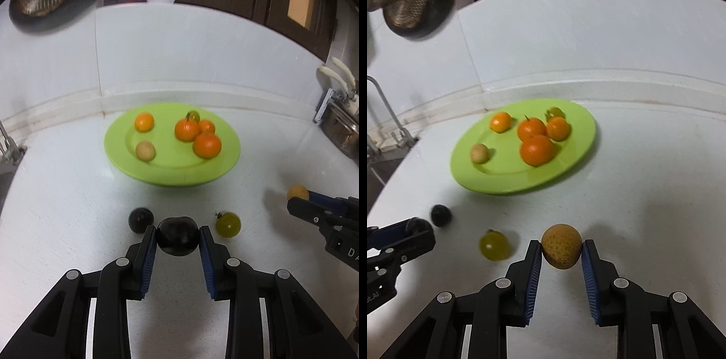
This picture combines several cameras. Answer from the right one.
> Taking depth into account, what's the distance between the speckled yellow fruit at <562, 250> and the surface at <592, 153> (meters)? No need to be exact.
Somewhere around 0.17 m.
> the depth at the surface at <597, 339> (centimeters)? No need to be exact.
I'd say 11 cm.
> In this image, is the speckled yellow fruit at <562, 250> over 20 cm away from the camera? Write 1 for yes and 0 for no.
0
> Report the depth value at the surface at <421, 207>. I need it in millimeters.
Somewhere near 248 mm.
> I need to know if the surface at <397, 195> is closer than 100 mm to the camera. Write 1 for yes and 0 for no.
0
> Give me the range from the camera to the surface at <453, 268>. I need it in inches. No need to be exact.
7 in or so.
